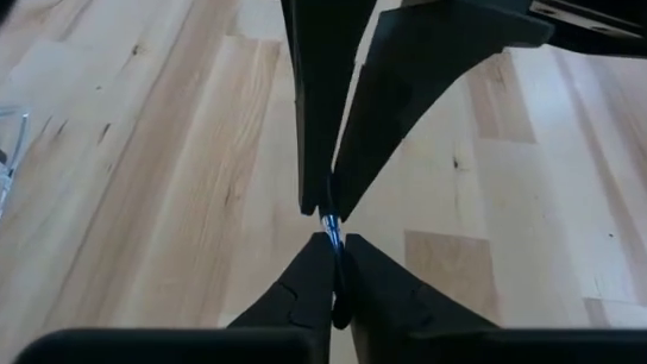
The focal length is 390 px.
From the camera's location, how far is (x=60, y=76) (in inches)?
10.06

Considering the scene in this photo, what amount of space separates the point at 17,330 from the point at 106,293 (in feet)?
0.129

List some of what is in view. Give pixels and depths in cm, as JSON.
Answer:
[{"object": "brush", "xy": [333, 244], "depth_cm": 9.9}]

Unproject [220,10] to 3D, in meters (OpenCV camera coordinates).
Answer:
(-0.085, -0.141, 0.314)

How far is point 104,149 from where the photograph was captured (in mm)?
226

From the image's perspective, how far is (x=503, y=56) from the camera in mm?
312

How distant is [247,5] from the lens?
0.321 metres

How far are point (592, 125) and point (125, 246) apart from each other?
0.310m

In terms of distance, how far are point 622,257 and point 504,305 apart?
79 millimetres

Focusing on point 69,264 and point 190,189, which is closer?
point 69,264

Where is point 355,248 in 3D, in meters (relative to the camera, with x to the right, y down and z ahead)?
(0.008, 0.016, 0.095)

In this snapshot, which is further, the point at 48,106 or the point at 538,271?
the point at 48,106

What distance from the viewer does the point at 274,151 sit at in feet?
0.777

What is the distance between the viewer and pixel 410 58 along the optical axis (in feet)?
0.359

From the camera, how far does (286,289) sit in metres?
0.071

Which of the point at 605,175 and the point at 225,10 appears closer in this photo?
the point at 605,175

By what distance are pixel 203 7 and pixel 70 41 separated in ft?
0.342

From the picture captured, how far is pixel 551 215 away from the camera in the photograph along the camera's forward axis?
0.229 m
